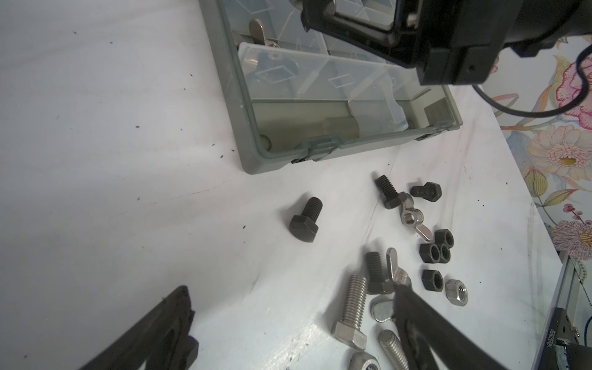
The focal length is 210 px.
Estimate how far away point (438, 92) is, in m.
0.290
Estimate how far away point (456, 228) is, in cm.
29.8
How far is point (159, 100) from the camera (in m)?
0.151
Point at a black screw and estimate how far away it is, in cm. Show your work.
Pixel: (303, 228)
Edges: (298, 239), (315, 197)
Size in pixels = sqrt((315 - 298)**2 + (239 - 197)**2) = 45 px
Real size ~ 3.6 cm
Depth = focal length * real size / size in pixels = 210 * 3.6 / 45 = 16.8 cm
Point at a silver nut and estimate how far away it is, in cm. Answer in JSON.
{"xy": [457, 293], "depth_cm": 24.2}
